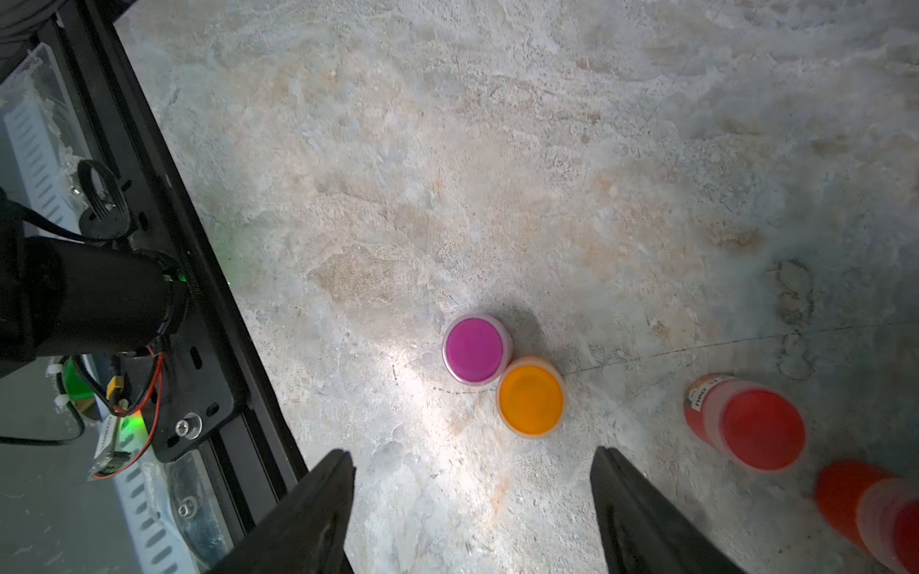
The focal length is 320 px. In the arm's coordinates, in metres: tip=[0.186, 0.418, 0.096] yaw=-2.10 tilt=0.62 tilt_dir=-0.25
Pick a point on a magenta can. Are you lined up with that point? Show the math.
Magenta can: at (476, 349)
Going straight down, the gripper lands at: (498, 400)
Offset right in the picture ≈ -0.007 m
Offset up in the picture ≈ 0.028 m
Picture right, in the arm's axes = (cos(yaw), sin(yaw)) = (cos(-2.10), sin(-2.10)) = (-0.505, -0.863)
Picture up, in the arm's axes = (-sin(yaw), cos(yaw)) = (0.863, -0.505)
Move = offset right * picture right + offset up * picture up = -0.007 * (-0.505, -0.863) + 0.028 * (0.863, -0.505) = (0.028, -0.008) m
New position = tip + move = (0.186, 0.418) + (0.028, -0.008) = (0.214, 0.410) m
Distance to move = sqrt(0.028^2 + (-0.008)^2) = 0.029 m
Lined up (within 0.02 m)? 0.029 >= 0.02, so no
